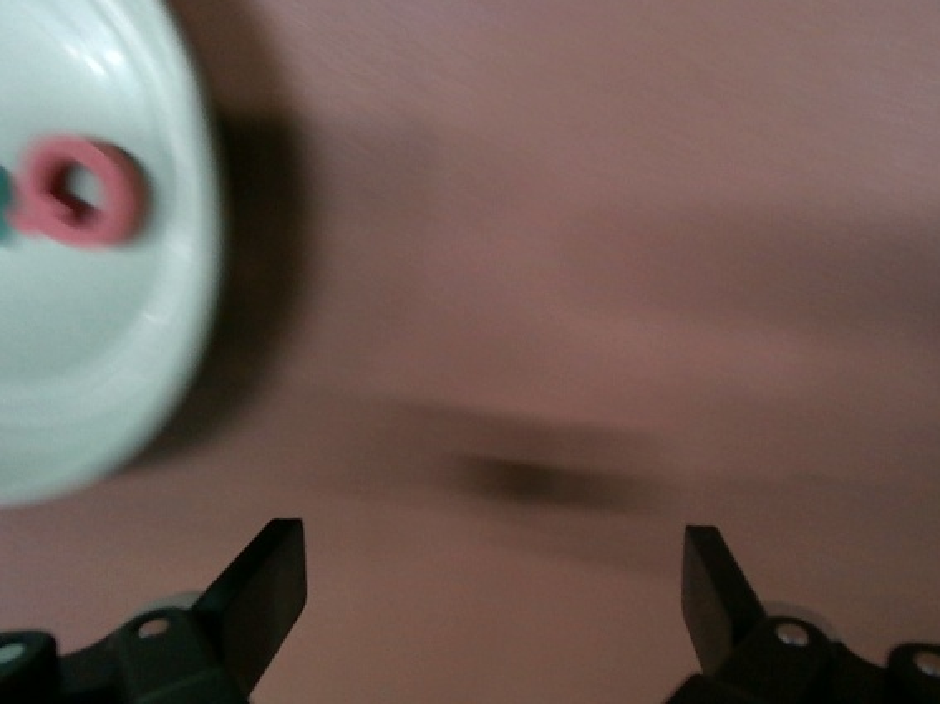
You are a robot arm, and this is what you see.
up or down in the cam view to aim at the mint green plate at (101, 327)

up

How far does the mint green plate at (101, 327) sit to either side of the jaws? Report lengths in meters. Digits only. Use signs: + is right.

-0.123

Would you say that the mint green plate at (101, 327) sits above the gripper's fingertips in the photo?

yes

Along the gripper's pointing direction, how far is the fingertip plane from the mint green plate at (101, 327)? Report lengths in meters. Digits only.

0.036

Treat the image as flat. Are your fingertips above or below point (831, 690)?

above

